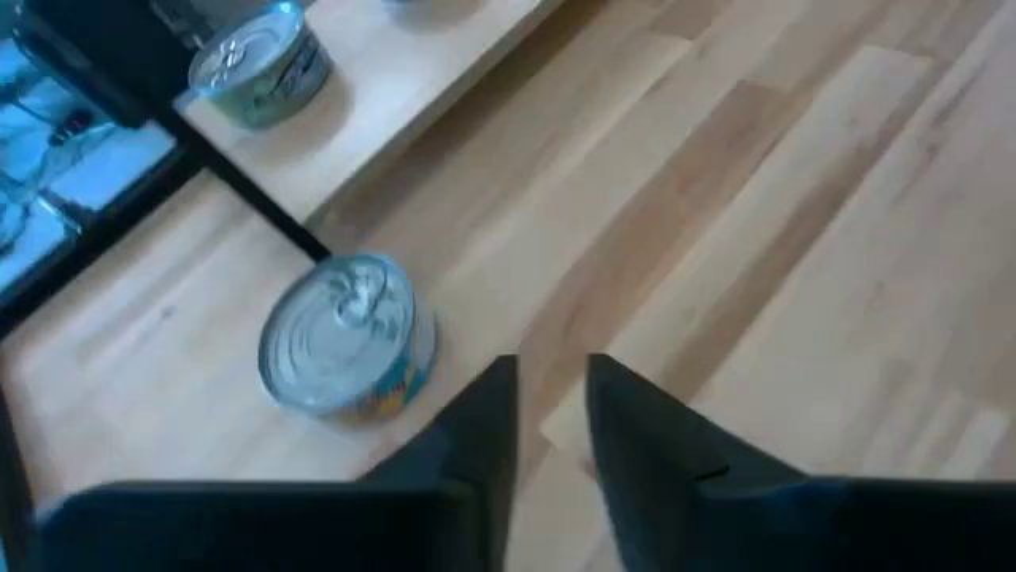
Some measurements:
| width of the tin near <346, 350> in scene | 91 millimeters |
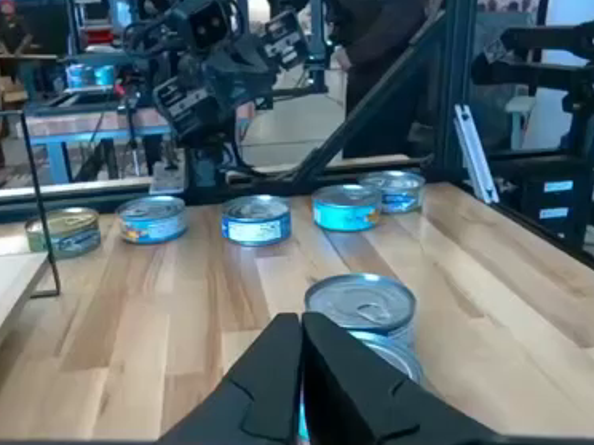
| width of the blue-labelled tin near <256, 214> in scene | 79 millimeters |
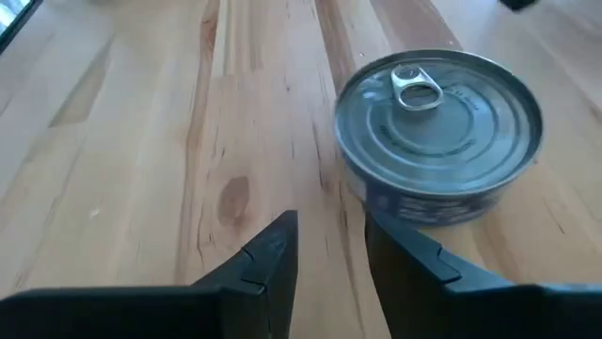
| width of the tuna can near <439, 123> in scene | 81 millimeters |
